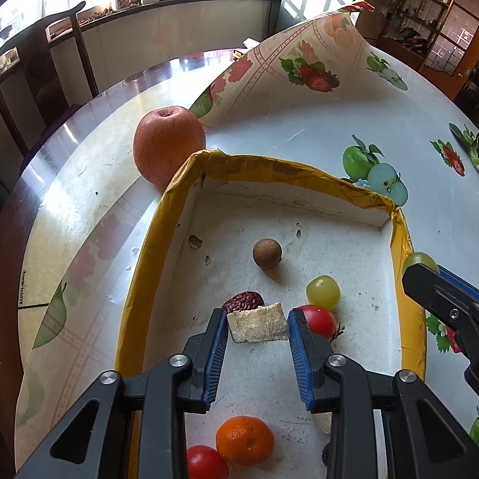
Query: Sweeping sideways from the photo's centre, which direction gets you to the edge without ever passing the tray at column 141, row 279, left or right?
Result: right
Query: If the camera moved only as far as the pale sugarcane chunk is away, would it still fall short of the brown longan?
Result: yes
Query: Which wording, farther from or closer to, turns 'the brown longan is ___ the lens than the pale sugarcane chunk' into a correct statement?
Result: farther from
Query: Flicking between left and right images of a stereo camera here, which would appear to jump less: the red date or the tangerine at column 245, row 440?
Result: the red date
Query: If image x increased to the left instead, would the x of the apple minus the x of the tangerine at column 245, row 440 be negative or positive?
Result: positive
